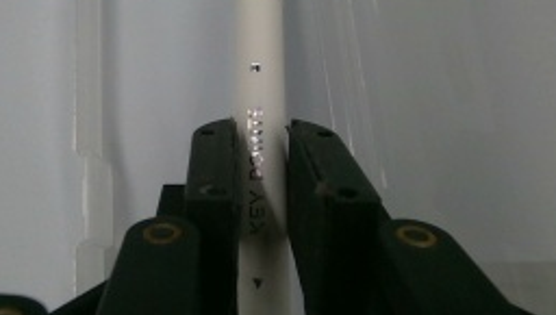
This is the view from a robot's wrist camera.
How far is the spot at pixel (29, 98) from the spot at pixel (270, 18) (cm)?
Estimated: 8.1 centimetres.
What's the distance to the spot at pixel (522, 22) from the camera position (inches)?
Somewhere near 6.1 inches.
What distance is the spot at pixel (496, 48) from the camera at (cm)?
About 15.2 centimetres.
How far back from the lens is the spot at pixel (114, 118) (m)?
I'd say 0.132 metres.
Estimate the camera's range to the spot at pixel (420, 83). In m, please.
About 0.146 metres.
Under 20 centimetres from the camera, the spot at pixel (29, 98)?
yep
